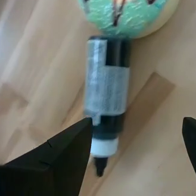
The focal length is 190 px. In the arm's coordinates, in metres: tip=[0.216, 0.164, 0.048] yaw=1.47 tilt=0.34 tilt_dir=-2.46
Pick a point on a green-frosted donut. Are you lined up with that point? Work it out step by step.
Green-frosted donut: at (123, 5)
Going straight down, the gripper lands at: (151, 104)
Error right in the image: about -0.018 m
Error up in the image: about 0.076 m
Image right, in the arm's axes = (cos(yaw), sin(yaw)) = (cos(1.47), sin(1.47)) = (0.101, 0.995)
Image up, in the arm's axes = (-sin(yaw), cos(yaw)) = (-0.995, 0.101)
Move = error right * image right + error up * image up = -0.018 * (0.101, 0.995) + 0.076 * (-0.995, 0.101) = (-0.077, -0.010) m
Target = tip + move = (0.216, 0.164) + (-0.077, -0.010) = (0.139, 0.154) m
Length of the move = sqrt((-0.077)^2 + (-0.010)^2) = 0.078 m
Lined up (within 0.02 m)? 0.078 >= 0.02, so no
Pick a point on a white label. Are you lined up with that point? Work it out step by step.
White label: at (105, 103)
Going straight down, the gripper lands at: (151, 104)
Error right in the image: about -0.032 m
Error up in the image: about 0.005 m
Image right, in the arm's axes = (cos(yaw), sin(yaw)) = (cos(1.47), sin(1.47)) = (0.101, 0.995)
Image up, in the arm's axes = (-sin(yaw), cos(yaw)) = (-0.995, 0.101)
Move = error right * image right + error up * image up = -0.032 * (0.101, 0.995) + 0.005 * (-0.995, 0.101) = (-0.008, -0.031) m
Target = tip + move = (0.216, 0.164) + (-0.008, -0.031) = (0.208, 0.133) m
Length of the move = sqrt((-0.008)^2 + (-0.031)^2) = 0.032 m
Lined up (within 0.02 m)? 0.032 >= 0.02, so no
